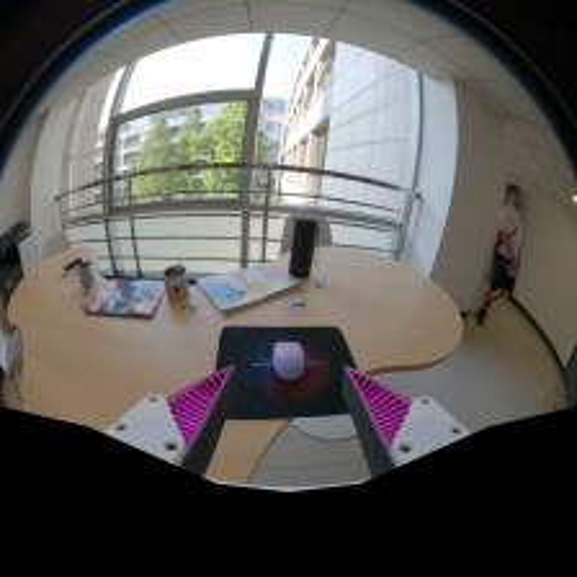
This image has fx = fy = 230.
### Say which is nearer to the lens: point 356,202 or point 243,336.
point 243,336

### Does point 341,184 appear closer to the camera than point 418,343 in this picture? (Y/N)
N

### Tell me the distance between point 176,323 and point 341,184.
roughly 187.1 cm

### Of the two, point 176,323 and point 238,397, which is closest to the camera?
point 238,397

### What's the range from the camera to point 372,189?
roughly 190.6 cm

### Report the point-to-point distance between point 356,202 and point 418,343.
roughly 159.2 cm

